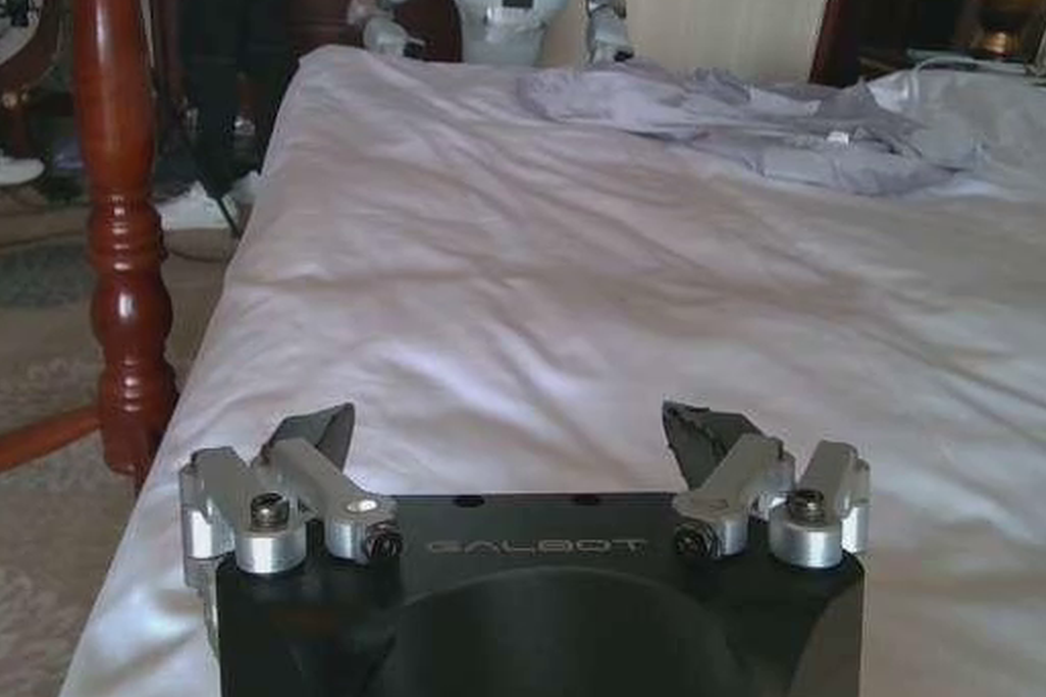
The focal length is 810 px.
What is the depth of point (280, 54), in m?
2.258
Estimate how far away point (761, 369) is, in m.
0.511
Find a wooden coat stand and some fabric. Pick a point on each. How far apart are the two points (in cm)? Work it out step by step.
Wooden coat stand: at (113, 96), depth: about 98.0 cm
Fabric: at (802, 133), depth: about 103.6 cm
Gap in the image plane: about 86.8 cm
Depth gap = 103.6 - 98.0 = 5.6 cm
Distance = sqrt(gap in the image plane^2 + depth gap^2) = sqrt(86.8^2 + 5.6^2) = 87.0 cm
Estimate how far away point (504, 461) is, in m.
0.424
